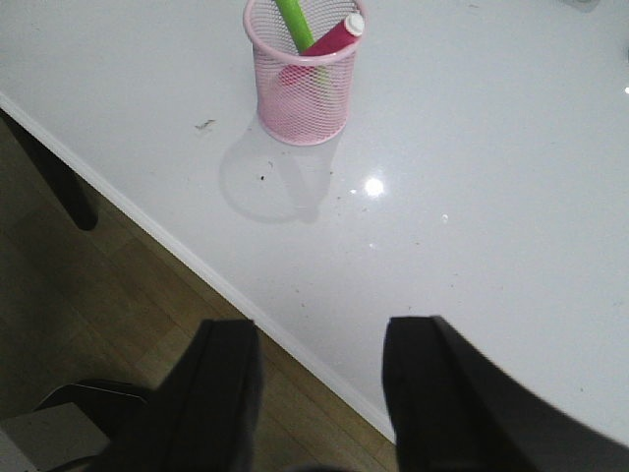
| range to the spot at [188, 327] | 110.3 cm |
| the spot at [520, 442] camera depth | 7.1 cm |
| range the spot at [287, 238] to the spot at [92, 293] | 91.6 cm |
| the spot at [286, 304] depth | 34.9 cm |
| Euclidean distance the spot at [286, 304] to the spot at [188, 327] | 81.8 cm |
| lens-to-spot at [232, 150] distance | 41.1 cm |
